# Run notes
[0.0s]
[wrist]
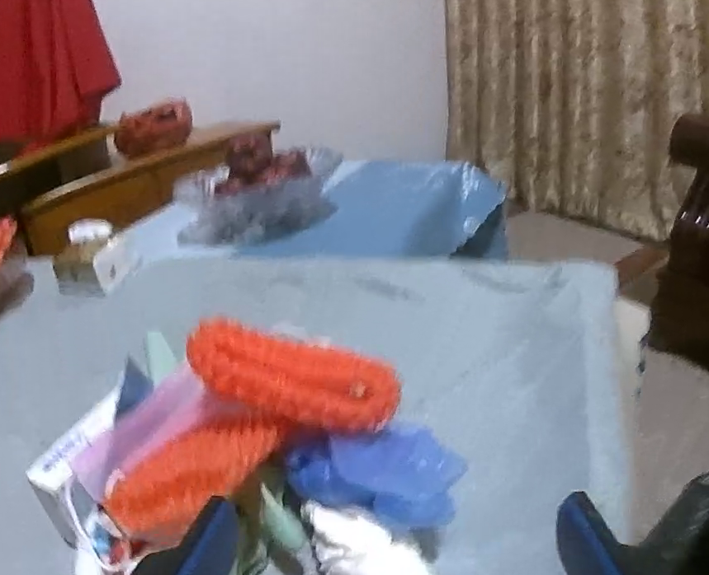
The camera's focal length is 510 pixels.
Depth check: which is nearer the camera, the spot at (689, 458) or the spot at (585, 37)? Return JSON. {"answer": "spot at (689, 458)"}
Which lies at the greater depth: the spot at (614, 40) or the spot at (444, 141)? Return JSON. {"answer": "spot at (444, 141)"}
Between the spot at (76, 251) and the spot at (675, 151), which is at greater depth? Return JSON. {"answer": "spot at (675, 151)"}
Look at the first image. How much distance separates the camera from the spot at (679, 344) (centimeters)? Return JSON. {"answer_cm": 114.2}
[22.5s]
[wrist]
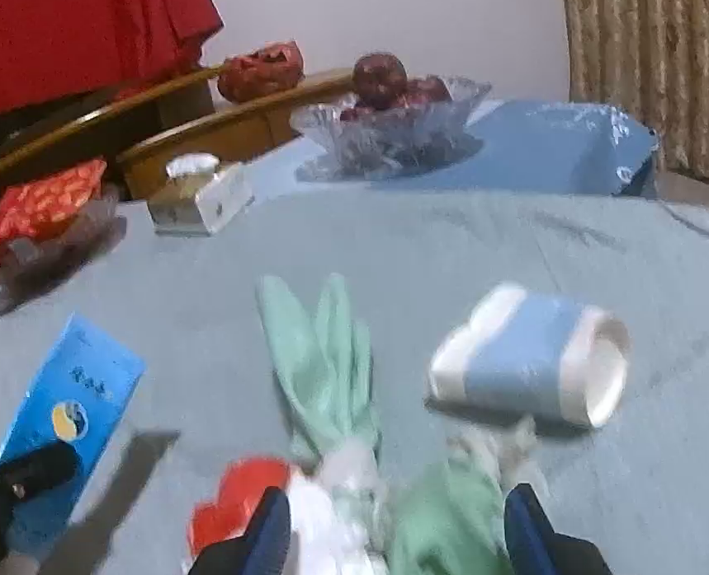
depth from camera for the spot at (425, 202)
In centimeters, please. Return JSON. {"answer_cm": 44.6}
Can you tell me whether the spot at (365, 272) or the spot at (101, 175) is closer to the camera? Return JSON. {"answer": "spot at (365, 272)"}
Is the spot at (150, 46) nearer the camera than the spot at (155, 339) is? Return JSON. {"answer": false}
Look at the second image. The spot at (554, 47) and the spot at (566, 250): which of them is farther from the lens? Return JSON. {"answer": "spot at (554, 47)"}
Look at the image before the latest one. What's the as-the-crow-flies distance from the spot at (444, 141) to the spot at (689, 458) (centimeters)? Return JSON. {"answer_cm": 212.0}
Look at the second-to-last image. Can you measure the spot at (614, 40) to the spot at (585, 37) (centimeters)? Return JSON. {"answer_cm": 13.0}
